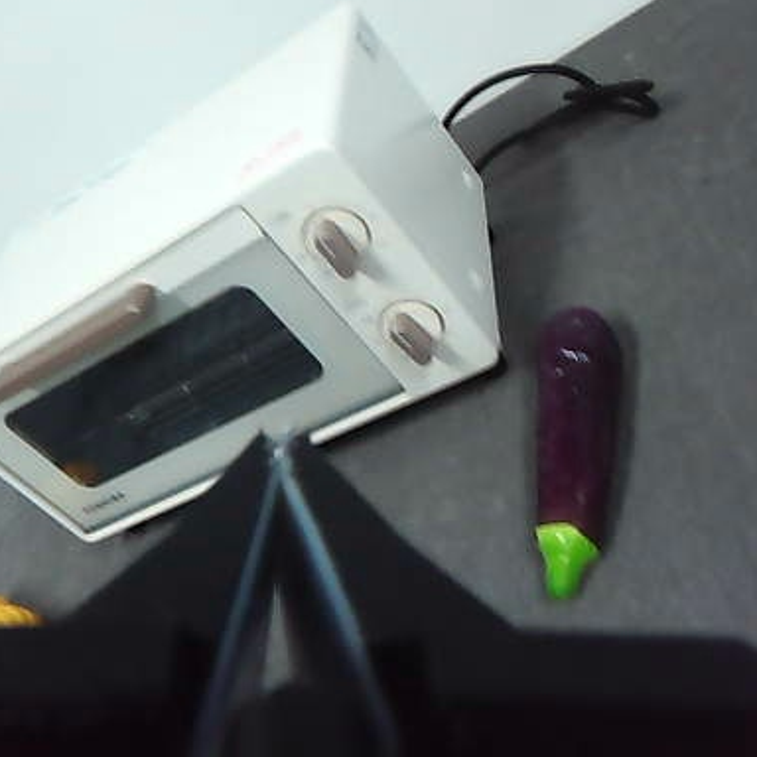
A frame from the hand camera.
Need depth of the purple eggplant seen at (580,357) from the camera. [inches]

The distance between the lens and the purple eggplant seen at (580,357) is 18.7 in.

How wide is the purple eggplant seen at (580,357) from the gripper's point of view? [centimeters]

The width of the purple eggplant seen at (580,357) is 3.8 cm.

